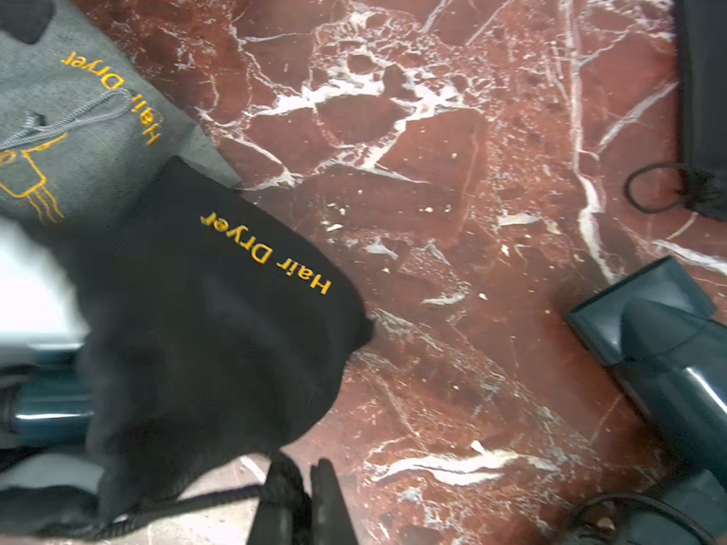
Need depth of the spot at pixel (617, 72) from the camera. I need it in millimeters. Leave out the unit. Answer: 375
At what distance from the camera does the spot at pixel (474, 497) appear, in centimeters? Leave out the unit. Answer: 28.1
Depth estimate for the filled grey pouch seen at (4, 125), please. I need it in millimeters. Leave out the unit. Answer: 200
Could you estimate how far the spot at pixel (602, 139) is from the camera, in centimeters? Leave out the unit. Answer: 35.8
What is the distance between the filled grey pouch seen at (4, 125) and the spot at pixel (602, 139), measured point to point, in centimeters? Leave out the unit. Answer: 45.2
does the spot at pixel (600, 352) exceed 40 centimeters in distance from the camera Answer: no
